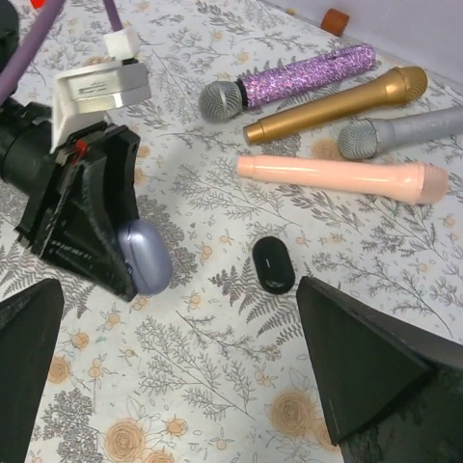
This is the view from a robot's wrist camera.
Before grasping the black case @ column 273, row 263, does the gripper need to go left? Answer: no
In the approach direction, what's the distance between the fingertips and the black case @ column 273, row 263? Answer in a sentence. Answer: The forward offset of the black case @ column 273, row 263 from the gripper's fingertips along the gripper's pointing direction is 0.187 m.
